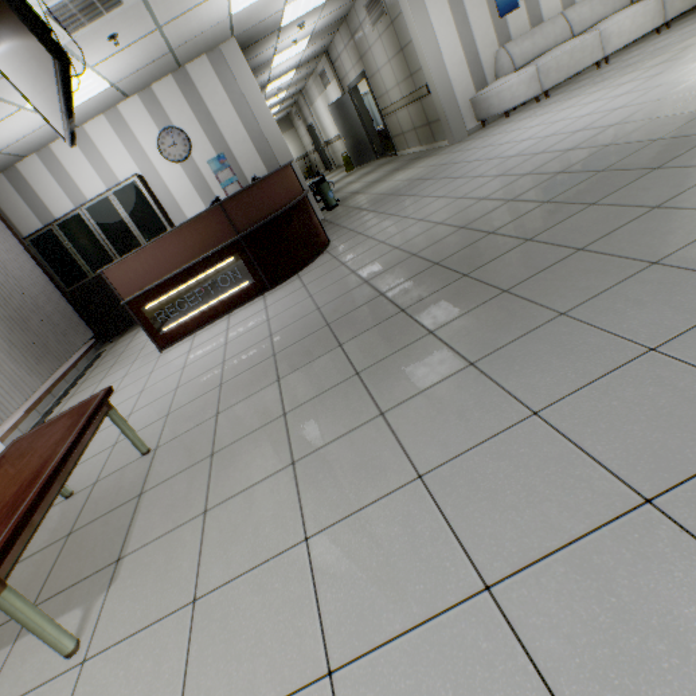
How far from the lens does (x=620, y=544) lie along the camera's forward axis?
116 centimetres

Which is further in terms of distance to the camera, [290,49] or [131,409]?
[290,49]

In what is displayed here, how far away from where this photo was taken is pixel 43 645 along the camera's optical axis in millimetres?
1794

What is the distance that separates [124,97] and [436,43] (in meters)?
5.52

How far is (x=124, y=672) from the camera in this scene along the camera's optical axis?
149 cm

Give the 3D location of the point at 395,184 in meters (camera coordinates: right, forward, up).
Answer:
(0.84, 7.82, 2.93)

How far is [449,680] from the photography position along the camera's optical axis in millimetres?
1057

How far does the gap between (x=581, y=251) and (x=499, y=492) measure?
5.78 ft

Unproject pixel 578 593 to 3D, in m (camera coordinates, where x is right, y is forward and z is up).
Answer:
(0.57, 1.10, -0.62)

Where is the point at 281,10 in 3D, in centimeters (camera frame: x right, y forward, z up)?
(-114, 726, 568)

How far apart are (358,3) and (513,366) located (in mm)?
10501

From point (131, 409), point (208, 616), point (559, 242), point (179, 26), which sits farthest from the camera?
point (179, 26)

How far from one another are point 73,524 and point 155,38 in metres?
6.00

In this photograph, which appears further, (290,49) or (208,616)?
(290,49)

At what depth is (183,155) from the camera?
756 centimetres

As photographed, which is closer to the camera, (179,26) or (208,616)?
(208,616)

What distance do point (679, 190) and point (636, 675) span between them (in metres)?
2.75

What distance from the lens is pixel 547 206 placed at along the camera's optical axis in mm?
3454

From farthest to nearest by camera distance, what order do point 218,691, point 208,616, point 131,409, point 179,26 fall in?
1. point 179,26
2. point 131,409
3. point 208,616
4. point 218,691

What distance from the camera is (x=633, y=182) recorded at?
122 inches

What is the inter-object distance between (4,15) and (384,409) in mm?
2650

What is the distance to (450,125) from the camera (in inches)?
333

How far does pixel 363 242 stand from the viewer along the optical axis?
528 centimetres
